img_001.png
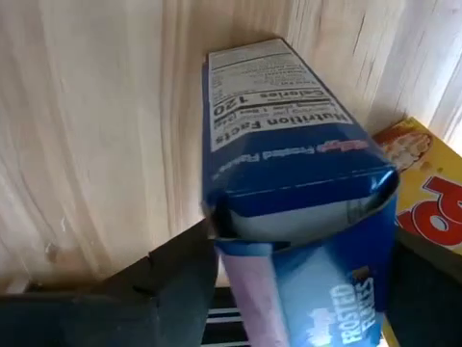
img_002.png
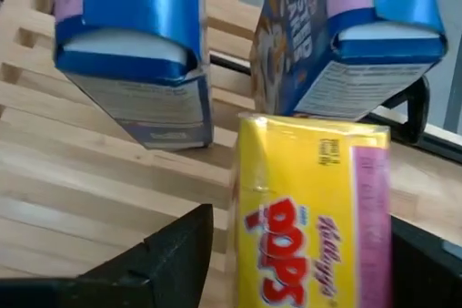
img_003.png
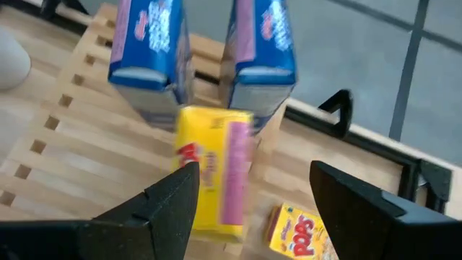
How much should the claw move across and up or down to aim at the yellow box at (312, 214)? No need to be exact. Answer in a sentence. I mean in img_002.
Lining up the fingers on the yellow box at (312, 214) means moving them 4 mm right and 17 mm up.
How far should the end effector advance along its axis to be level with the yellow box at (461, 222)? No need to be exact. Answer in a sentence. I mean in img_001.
The along-axis distance from the fingertips to the yellow box at (461, 222) works out to 24 mm.
